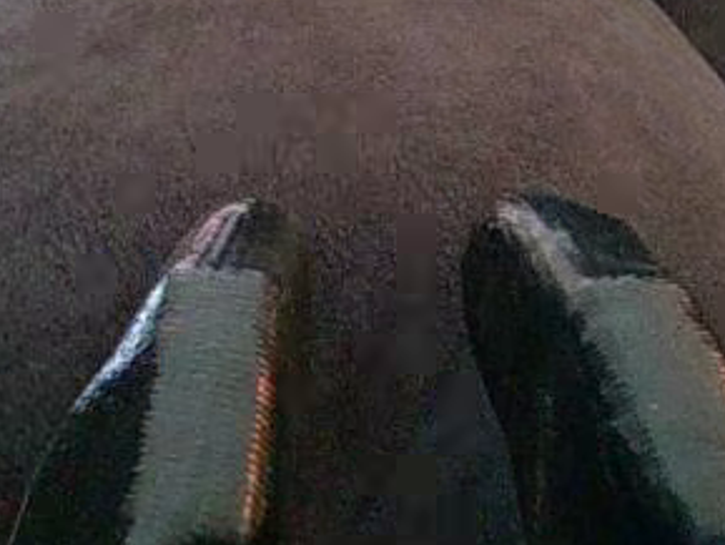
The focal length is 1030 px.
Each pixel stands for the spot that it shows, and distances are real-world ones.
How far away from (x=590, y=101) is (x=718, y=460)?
0.611 feet

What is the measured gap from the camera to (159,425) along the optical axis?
0.205 ft

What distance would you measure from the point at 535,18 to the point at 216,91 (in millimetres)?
95

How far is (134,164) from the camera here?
203 mm

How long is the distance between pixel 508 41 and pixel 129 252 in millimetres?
111

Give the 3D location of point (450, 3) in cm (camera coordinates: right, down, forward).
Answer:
(2.2, -7.0, 25.6)

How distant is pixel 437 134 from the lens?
21.2 centimetres

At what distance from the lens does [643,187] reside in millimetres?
225

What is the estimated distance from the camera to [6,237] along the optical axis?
0.648 feet

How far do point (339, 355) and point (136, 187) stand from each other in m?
0.05

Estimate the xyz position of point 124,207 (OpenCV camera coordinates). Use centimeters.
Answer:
(-4.7, -1.3, 19.7)

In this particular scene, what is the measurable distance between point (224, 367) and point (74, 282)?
0.440 feet

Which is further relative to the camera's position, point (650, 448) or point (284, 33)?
point (284, 33)

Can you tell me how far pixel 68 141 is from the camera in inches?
8.23

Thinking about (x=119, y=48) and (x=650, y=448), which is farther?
(x=119, y=48)

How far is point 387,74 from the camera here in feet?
0.73

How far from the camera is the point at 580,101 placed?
236 millimetres

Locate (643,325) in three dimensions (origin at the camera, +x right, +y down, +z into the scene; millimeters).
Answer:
(19, 3, 70)

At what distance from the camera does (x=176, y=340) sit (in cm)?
6.8

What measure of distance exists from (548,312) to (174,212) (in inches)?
5.07
